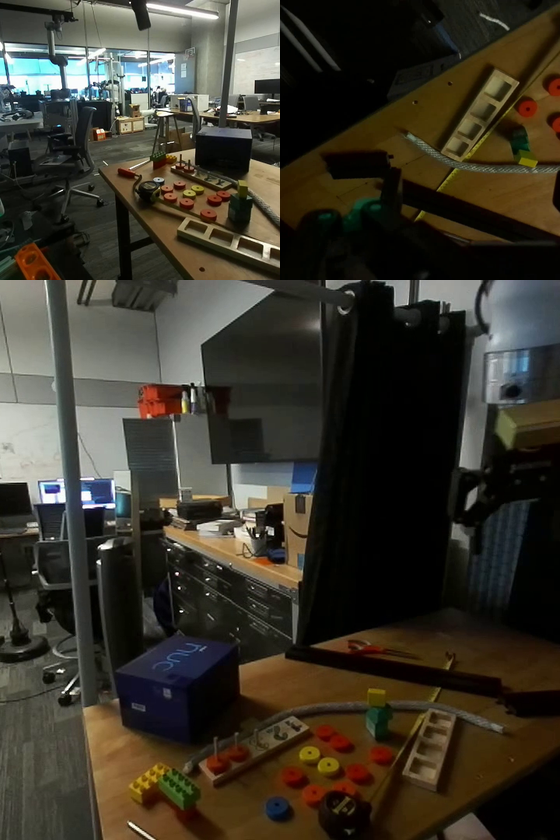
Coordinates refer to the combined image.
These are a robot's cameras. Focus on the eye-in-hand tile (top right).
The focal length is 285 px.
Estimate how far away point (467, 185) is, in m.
0.705
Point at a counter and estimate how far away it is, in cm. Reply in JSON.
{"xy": [428, 120], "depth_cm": 61.5}
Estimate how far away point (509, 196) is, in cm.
70.8
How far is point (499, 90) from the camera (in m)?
0.554
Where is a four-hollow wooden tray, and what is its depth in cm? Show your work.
Location: (476, 120)
Opposite edges: (467, 109), (490, 124)
Size in the image = √((490 - 467)² + (124 - 109)²) = 27 px
Real size ≈ 5.7 cm
Depth = focal length × real size / size in the image = 285 × 5.7 / 27 = 60.2 cm
